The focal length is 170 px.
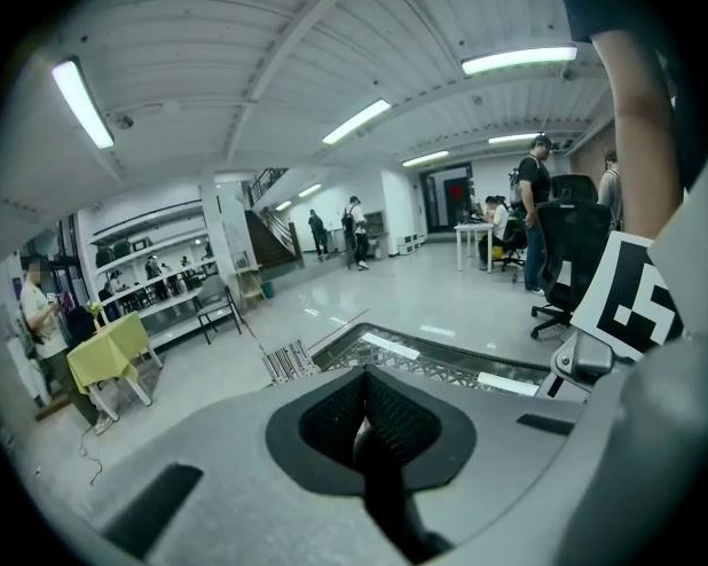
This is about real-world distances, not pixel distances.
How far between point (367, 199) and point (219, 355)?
445.5 centimetres

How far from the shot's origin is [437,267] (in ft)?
10.10

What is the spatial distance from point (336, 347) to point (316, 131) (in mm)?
3493

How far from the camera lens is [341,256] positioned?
4.30 m

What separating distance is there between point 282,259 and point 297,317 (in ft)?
12.12

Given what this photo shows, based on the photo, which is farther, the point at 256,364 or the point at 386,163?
the point at 386,163

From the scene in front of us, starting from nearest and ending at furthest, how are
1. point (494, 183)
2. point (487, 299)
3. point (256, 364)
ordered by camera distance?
point (256, 364), point (487, 299), point (494, 183)

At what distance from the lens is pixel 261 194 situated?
4.85m

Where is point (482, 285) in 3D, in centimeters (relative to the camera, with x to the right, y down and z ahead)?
(171.8, 4.2, 199.0)

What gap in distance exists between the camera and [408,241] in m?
4.59

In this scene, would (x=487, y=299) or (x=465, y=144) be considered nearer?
(x=487, y=299)

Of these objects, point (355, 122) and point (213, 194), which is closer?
point (355, 122)

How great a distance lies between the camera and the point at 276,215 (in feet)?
16.84

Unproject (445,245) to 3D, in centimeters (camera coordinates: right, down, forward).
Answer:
(279.8, -114.7, 488.7)

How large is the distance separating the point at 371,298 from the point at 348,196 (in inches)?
137.05

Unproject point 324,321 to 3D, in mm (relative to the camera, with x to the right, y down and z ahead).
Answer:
(-337, 444, 1960)

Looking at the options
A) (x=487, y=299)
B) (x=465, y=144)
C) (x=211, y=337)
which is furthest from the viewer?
(x=465, y=144)

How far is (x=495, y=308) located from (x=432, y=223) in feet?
16.24

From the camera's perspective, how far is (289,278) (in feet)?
11.24

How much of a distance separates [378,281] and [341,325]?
4.410 ft

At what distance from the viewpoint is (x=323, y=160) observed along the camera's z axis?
11.107ft

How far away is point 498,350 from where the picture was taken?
3.303ft

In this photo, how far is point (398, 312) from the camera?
6.124 feet
